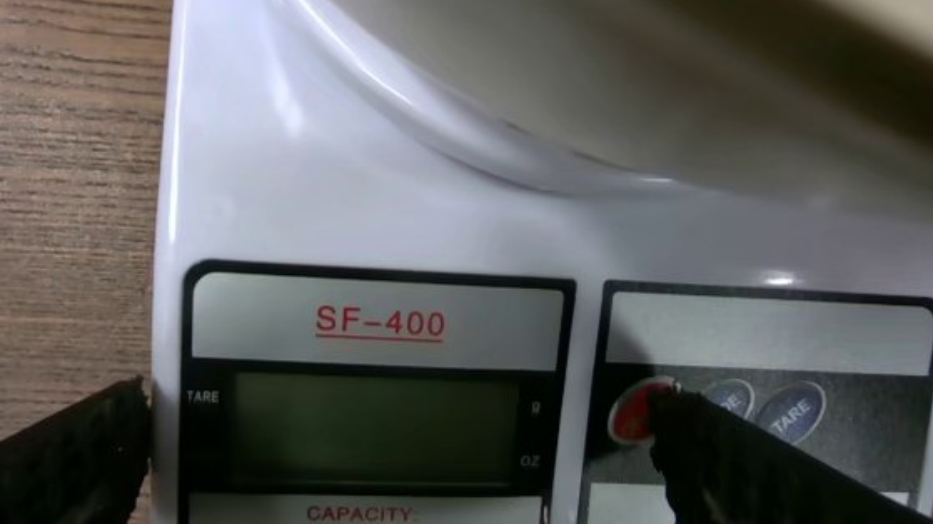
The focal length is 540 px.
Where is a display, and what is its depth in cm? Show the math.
Position in the image: (356, 433)
Endpoints: (232, 427), (514, 436)
Size in pixels = sqrt((514 - 232)^2 + (436 - 427)^2) = 282 px
True size ≈ 5.0 cm
Distance from the camera = focal length * true size / size in pixels = 540 * 5.0 / 282 = 9.6 cm
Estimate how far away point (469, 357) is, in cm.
9.6
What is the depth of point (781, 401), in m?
0.10
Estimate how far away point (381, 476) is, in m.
0.10
